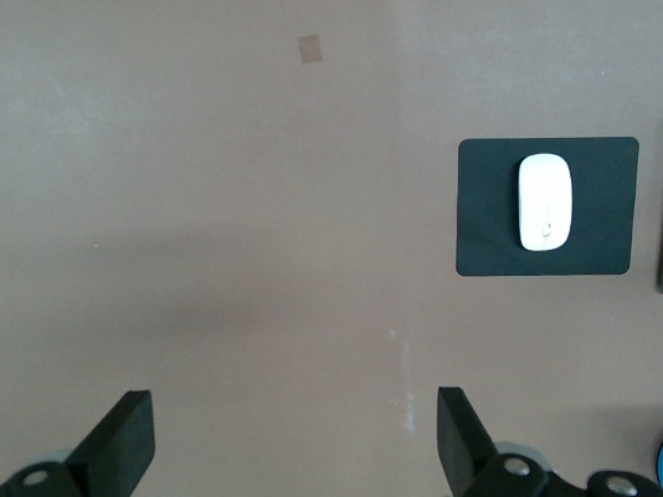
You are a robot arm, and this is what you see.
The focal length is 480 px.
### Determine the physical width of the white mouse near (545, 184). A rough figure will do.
Approximately 0.06 metres.

